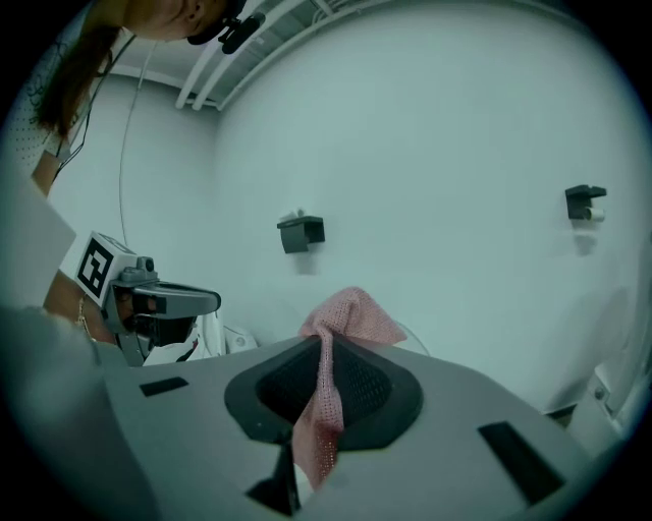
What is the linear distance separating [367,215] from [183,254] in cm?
146.9

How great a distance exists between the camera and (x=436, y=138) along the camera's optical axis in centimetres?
37.0

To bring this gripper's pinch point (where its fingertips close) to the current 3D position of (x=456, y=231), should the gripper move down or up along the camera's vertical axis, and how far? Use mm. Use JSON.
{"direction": "up", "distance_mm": 141}

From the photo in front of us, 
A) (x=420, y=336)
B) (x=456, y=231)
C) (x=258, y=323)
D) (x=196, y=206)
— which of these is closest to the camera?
(x=456, y=231)

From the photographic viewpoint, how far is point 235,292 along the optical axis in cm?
110.3

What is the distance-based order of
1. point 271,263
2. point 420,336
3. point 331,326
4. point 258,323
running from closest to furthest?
1. point 331,326
2. point 420,336
3. point 271,263
4. point 258,323

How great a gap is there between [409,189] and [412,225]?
0.121 meters

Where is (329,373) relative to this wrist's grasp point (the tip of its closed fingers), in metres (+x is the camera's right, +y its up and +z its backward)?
(0.009, -0.028, 0.012)

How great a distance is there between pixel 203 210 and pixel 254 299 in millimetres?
1014

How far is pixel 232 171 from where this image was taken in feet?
3.252

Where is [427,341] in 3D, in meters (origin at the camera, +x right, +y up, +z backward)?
(0.362, -0.295, -0.459)

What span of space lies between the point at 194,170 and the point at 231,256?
98.8cm

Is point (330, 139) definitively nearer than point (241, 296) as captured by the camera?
Yes

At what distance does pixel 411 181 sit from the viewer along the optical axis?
17.41 inches

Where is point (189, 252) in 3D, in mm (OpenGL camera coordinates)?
(-1197, 62, -1085)

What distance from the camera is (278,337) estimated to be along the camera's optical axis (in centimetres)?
88.1

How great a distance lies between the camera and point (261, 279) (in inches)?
35.46

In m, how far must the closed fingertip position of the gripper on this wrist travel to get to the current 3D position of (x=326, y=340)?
0.010

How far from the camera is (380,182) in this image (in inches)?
19.44

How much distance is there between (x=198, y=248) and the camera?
1143mm

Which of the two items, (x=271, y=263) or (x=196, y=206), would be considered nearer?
(x=271, y=263)

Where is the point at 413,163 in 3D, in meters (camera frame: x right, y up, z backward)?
(0.290, 0.325, -0.427)

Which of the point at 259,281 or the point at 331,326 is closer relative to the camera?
the point at 331,326

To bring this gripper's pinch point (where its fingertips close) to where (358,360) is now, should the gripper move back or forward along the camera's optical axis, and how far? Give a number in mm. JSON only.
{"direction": "back", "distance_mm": 33}

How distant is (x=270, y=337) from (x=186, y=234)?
113.4cm

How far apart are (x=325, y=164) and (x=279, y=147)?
1.167 ft

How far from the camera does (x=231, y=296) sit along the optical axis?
115.5 cm
